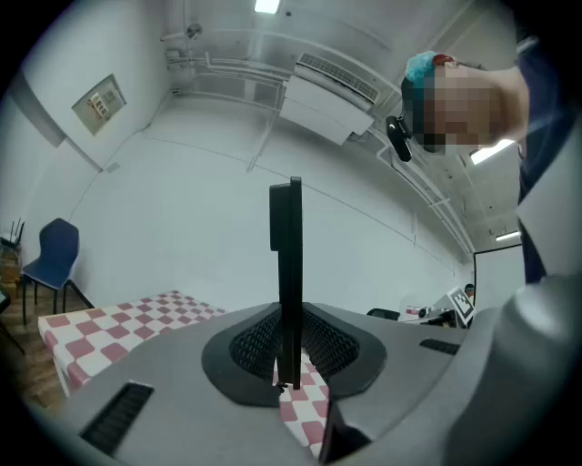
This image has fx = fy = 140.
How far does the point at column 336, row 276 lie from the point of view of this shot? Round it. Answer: I'd estimate 130 cm.
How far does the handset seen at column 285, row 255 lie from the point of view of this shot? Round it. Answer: I'd estimate 10 cm.
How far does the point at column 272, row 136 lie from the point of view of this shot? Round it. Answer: I'd estimate 152 cm.
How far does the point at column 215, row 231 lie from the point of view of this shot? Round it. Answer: I'd estimate 111 cm.
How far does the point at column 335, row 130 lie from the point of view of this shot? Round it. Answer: I'd estimate 138 cm.
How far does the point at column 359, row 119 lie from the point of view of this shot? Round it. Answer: I'd estimate 117 cm.
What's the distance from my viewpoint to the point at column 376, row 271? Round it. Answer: Roughly 143 cm.
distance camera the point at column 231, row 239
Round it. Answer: 113 cm.
